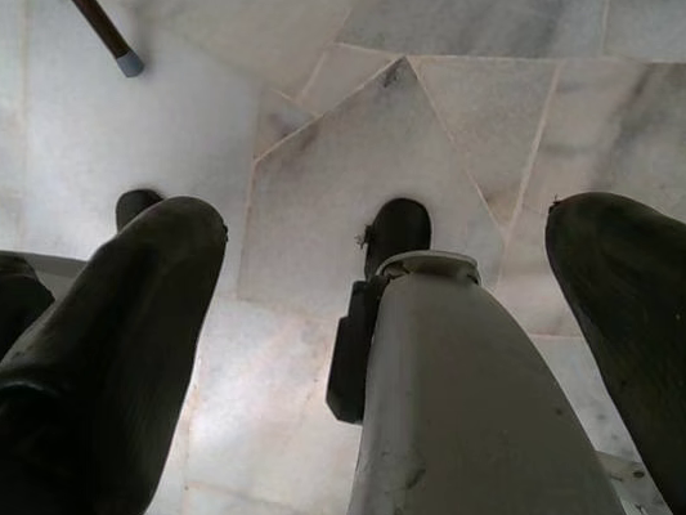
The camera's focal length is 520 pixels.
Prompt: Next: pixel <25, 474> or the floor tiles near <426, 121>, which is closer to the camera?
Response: Pixel <25, 474>.

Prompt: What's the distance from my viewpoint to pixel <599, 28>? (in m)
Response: About 0.578 metres.

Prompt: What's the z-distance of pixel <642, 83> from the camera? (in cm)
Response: About 58.8 centimetres.

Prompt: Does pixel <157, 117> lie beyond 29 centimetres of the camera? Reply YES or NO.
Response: YES.

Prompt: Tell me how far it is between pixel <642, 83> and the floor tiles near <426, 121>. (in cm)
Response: About 23.8 centimetres.

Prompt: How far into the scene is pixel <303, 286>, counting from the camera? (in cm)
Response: About 62.7 centimetres.

